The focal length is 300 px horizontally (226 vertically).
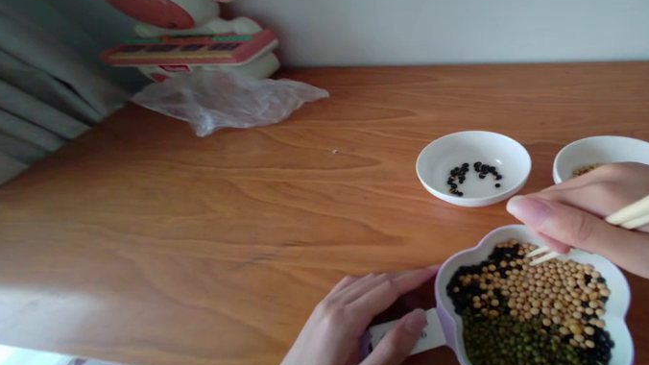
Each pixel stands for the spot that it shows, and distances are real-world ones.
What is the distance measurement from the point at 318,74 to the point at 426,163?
421 mm

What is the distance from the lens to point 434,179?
31.3 centimetres

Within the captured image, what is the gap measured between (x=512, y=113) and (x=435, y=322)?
1.149 feet

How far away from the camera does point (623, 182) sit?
0.10 m

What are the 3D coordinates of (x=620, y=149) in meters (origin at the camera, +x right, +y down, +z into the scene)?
(0.271, -0.040, 0.203)

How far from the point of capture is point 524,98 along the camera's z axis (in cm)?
37.1

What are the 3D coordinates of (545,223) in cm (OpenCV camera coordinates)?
(9.6, 2.7, 11.3)

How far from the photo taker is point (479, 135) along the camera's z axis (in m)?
0.29

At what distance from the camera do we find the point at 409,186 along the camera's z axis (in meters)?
0.35

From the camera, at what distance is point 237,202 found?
0.44 m

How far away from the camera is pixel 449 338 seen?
203 millimetres

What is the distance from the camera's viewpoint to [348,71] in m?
0.60

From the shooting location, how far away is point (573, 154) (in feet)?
0.74

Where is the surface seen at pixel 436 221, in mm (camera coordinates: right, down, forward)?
(114, 57, 305)
